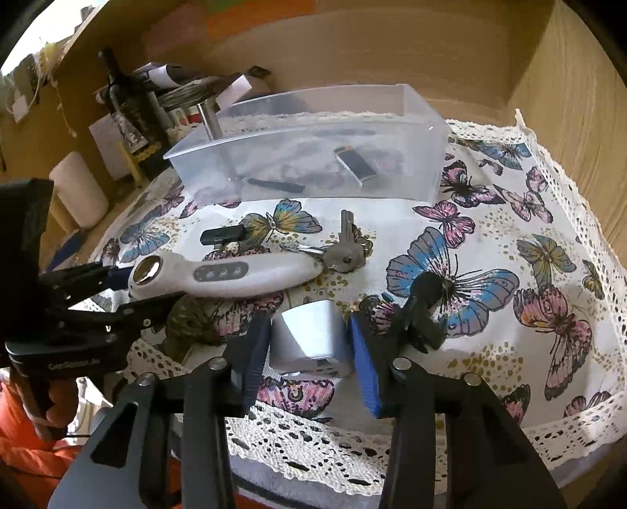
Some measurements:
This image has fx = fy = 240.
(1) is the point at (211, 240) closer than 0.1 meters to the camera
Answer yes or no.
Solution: no
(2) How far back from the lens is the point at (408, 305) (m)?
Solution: approx. 0.126 meters
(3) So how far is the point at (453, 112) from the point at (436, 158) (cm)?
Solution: approx. 27.1 centimeters
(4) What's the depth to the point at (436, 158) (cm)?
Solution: approx. 15.5 centimeters
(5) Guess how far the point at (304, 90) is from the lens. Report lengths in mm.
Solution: approx. 256 millimeters
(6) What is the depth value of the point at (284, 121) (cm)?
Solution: approx. 33.1 centimeters
